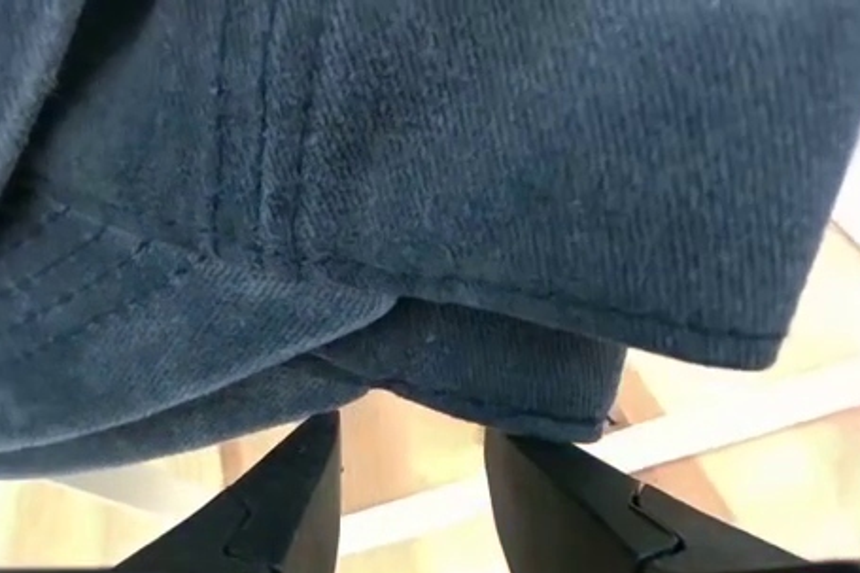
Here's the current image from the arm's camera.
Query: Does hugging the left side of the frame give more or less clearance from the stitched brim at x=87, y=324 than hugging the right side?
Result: Less.
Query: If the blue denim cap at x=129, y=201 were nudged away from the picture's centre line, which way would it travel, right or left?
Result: Left.
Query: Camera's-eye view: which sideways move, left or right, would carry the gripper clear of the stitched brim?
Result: Right.
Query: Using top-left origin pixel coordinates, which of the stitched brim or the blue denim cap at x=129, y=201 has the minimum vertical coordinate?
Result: The blue denim cap.
